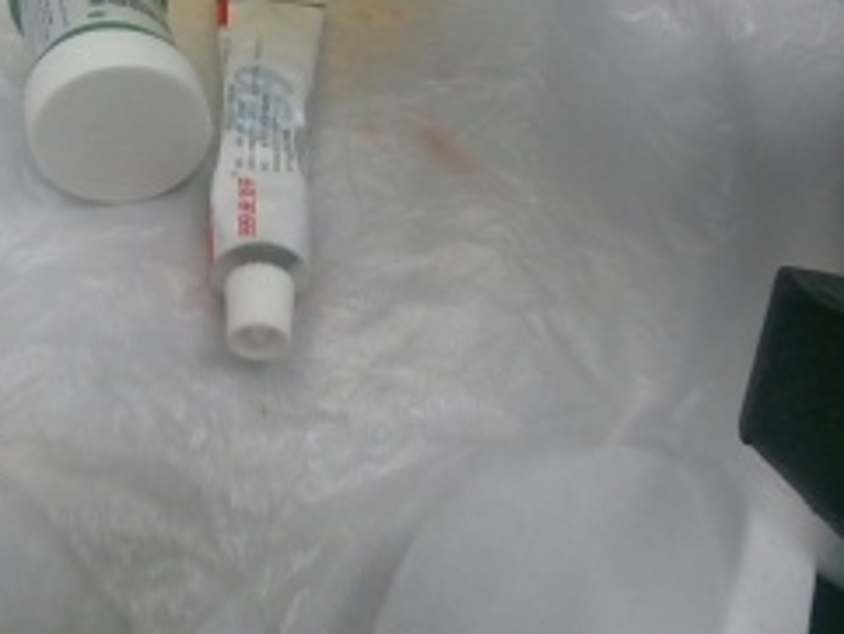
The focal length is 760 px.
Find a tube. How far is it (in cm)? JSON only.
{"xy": [271, 26], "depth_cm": 22.6}
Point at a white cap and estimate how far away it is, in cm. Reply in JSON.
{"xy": [260, 281], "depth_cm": 16.7}
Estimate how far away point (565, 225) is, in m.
0.21
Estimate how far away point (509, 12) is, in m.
0.26
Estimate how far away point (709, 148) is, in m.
0.23
